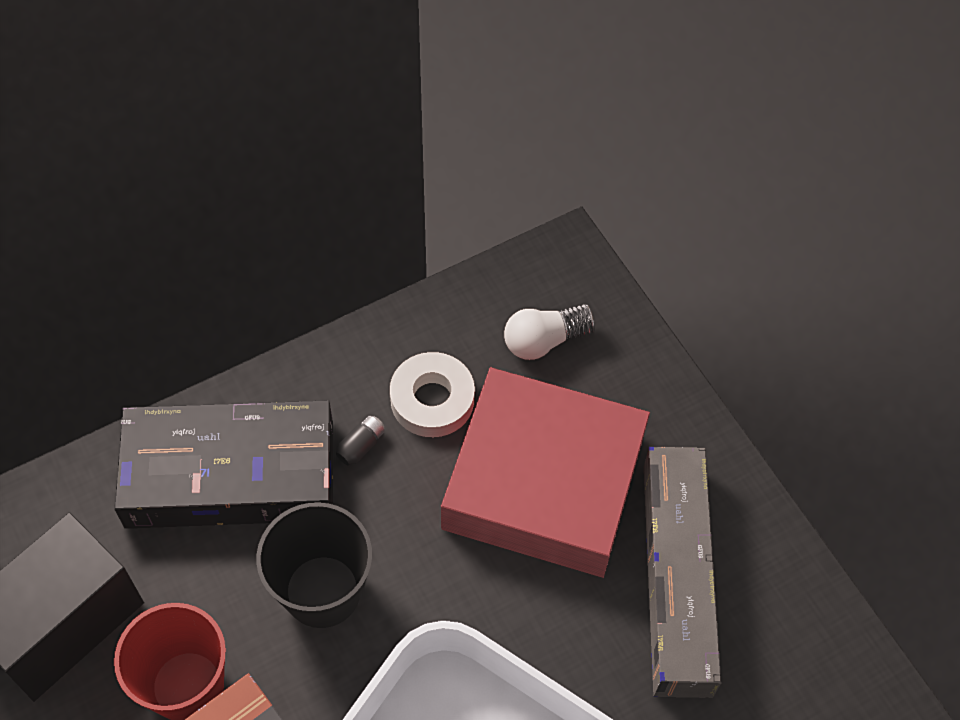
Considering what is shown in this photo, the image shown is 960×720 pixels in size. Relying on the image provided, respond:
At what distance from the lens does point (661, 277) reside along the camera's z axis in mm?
2156

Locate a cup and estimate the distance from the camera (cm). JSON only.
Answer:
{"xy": [315, 562], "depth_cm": 110.4}

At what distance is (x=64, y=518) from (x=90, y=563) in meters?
0.042

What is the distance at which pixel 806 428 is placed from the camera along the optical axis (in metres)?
2.035

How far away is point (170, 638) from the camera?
1043mm

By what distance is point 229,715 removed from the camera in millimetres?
971

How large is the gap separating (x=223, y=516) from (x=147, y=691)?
0.146 m

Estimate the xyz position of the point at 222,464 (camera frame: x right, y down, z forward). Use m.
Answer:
(-0.201, 0.082, 1.103)

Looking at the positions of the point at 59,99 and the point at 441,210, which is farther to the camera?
the point at 441,210

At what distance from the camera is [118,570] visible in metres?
1.020

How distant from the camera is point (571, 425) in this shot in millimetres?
1117

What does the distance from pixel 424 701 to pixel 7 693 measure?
31.1 cm

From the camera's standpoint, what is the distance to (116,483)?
1.095m

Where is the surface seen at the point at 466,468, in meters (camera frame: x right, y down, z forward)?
(-0.010, 0.084, 1.098)

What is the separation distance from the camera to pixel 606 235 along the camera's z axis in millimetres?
2192

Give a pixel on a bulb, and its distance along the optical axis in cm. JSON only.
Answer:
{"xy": [545, 330], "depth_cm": 117.0}

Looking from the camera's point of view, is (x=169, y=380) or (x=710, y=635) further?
(x=169, y=380)

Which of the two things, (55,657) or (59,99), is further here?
(59,99)

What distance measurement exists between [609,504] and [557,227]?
0.294m
